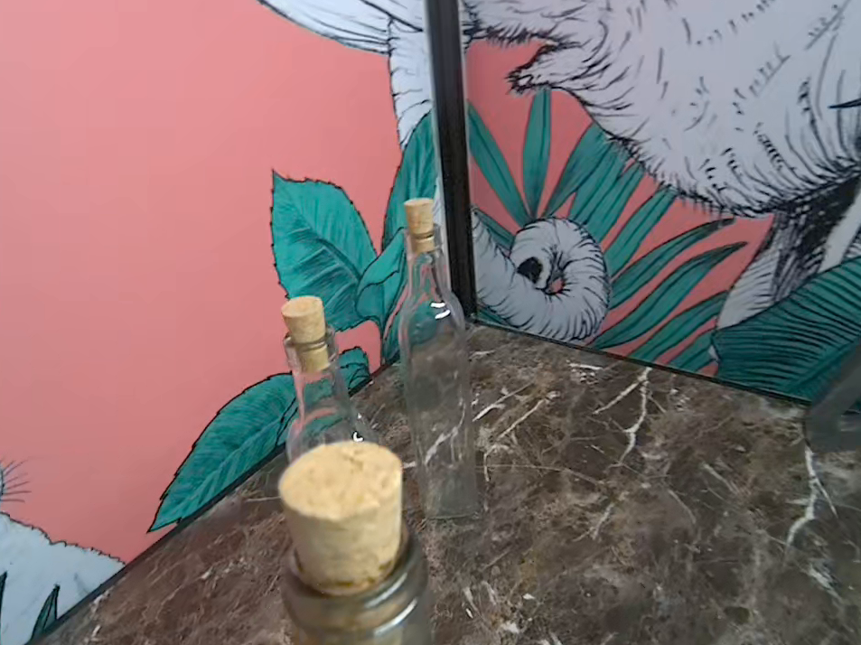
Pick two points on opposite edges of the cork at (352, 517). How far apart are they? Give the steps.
Physical span ≈ 2.0 cm
Opposite edges: (287, 519), (402, 517)
Apparent span = √((402 − 287)² + (519 − 517)²) = 115 px
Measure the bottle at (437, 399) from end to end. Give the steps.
Physical span ≈ 27.1 cm
Opposite edges: (420, 199), (448, 516)
Apparent span = √((448 − 420)² + (516 − 199)²) = 318 px
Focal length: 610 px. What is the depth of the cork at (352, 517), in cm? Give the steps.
Depth = focal length × physical span ÷ apparent span = 610 × 2.0 ÷ 115 = 10.6 cm
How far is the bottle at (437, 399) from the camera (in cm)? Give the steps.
Depth = focal length × physical span ÷ apparent span = 610 × 27.1 ÷ 318 = 52.0 cm
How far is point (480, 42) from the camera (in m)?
0.785
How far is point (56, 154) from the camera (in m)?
0.487
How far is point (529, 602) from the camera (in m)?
0.485
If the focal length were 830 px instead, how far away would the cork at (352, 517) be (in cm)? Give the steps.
Depth = focal length × physical span ÷ apparent span = 830 × 2.0 ÷ 115 = 14.4 cm
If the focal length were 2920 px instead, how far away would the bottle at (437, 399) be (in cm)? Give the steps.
Depth = focal length × physical span ÷ apparent span = 2920 × 27.1 ÷ 318 = 248.8 cm
